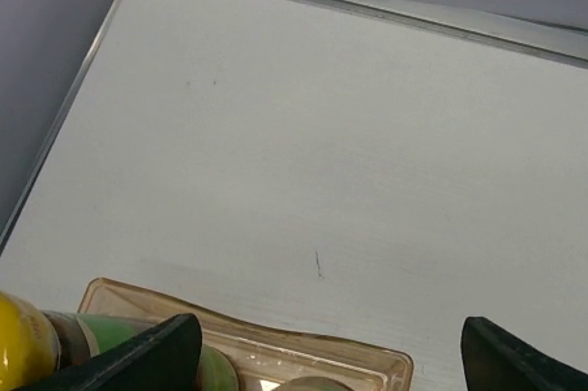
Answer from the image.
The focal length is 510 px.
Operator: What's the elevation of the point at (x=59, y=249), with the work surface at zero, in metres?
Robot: Its height is 0.000 m.
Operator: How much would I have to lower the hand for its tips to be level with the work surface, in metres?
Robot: The drop is 0.154 m.
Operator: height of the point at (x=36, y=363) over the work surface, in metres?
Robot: It's 0.187 m up.
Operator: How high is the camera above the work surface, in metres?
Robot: It's 0.302 m up.
